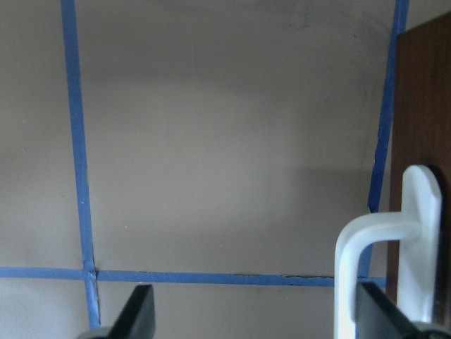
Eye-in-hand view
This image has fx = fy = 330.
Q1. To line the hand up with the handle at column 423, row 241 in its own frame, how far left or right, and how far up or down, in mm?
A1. The gripper should go 90 mm to the right and 21 mm up.

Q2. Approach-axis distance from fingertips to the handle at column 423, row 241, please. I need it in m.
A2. About 0.011 m.

